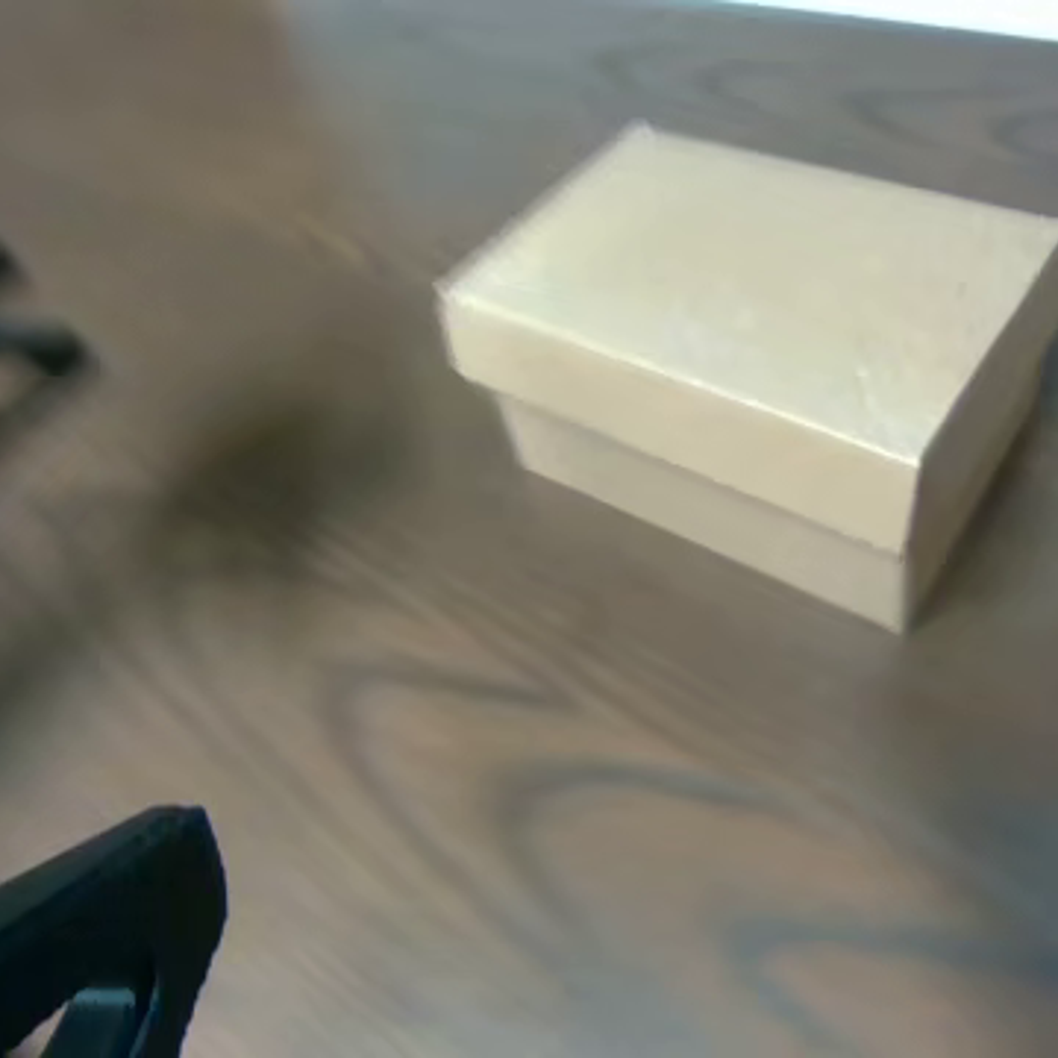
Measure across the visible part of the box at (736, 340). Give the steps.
Physical size ≈ 15.8 cm
Edge pixels: (655, 525), (813, 168)
Apparent size = √((813 − 655)² + (525 − 168)²) = 390 px
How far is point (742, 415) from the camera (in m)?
0.311
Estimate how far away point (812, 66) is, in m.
0.632
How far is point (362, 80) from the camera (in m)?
0.725
